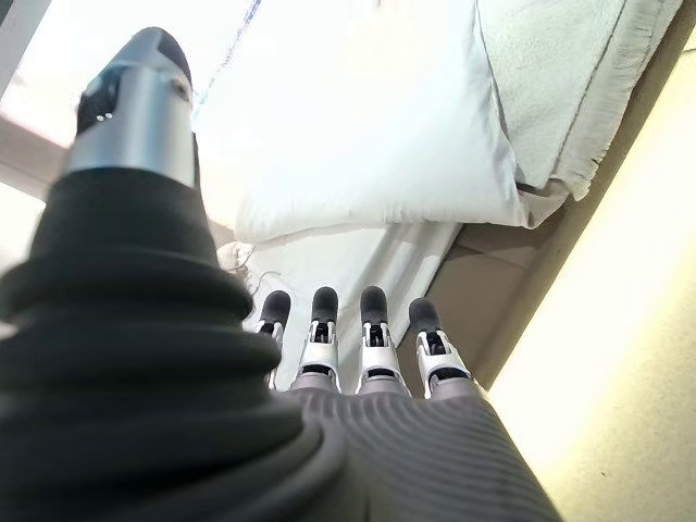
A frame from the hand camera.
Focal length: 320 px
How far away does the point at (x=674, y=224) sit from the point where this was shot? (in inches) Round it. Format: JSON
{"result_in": 23}
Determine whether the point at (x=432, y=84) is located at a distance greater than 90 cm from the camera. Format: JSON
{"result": false}
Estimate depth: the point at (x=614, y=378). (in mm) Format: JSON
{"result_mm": 579}
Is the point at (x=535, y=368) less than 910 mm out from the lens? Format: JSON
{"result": true}
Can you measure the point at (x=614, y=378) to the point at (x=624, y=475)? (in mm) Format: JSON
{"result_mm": 158}
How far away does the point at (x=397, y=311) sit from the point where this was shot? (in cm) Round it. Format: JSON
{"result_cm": 74}
